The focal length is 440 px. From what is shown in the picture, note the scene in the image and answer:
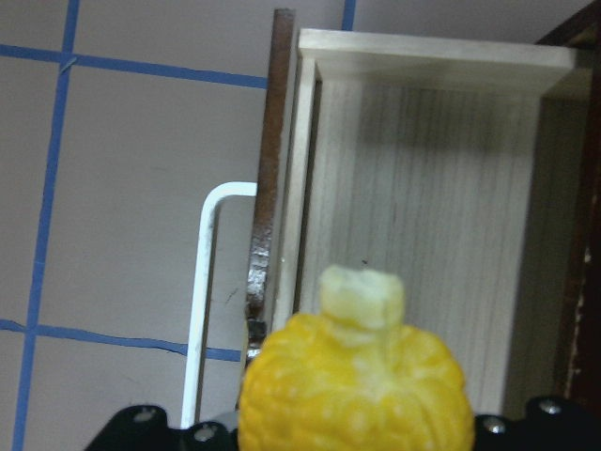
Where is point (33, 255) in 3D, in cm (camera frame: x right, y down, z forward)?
(-23.9, 2.5, 38.5)

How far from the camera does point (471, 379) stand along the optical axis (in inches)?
10.60

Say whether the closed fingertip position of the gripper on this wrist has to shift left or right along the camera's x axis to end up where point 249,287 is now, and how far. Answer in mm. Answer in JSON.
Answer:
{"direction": "left", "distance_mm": 37}

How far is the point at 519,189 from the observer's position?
10.40 inches

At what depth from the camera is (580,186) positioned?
18.6 centimetres

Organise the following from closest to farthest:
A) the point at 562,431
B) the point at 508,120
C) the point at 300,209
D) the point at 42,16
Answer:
the point at 562,431, the point at 300,209, the point at 508,120, the point at 42,16

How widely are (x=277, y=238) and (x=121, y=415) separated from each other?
4.58 inches

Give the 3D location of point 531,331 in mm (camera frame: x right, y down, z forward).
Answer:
(141, 64, 267)

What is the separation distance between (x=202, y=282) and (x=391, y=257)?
11.3 cm

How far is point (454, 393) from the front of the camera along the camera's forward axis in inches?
4.35

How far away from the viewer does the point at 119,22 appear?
14.98 inches

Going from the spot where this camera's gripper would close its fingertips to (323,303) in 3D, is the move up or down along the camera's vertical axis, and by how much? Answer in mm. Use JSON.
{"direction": "up", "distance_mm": 36}

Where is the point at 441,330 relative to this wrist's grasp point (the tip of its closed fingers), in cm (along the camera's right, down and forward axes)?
(7.3, 0.6, 10.8)

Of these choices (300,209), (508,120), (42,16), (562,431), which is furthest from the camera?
(42,16)

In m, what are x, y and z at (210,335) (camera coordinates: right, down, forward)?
(-0.082, 0.097, 0.389)

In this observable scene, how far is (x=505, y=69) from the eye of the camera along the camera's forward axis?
0.220 metres

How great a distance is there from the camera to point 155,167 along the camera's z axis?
0.385 metres

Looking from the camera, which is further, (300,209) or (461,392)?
(300,209)

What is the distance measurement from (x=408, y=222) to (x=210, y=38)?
246 mm

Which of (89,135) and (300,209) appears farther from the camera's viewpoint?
(89,135)

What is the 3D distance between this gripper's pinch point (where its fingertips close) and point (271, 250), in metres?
0.069

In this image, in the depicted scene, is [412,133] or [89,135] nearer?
[412,133]

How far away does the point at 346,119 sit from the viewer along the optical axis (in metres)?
0.264

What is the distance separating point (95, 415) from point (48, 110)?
274 mm

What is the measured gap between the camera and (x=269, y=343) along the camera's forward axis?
11.8cm

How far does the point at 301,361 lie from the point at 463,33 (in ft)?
1.208

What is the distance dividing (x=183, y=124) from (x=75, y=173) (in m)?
0.105
